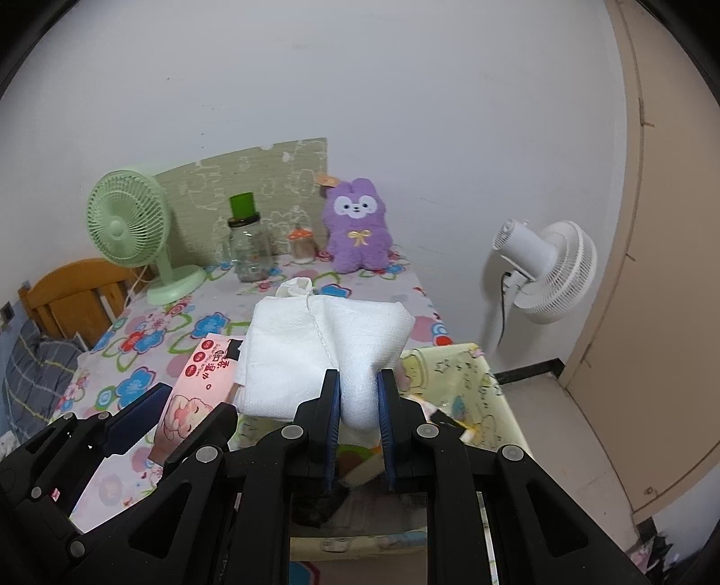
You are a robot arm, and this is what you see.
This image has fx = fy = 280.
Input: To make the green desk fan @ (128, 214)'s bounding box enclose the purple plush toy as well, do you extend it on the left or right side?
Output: right
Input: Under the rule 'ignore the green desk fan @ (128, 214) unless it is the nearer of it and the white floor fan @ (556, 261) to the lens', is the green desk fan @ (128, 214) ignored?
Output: no
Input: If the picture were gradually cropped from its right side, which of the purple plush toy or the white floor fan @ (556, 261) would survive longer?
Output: the purple plush toy
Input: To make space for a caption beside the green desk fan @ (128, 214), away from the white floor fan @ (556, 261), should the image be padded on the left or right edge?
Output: left
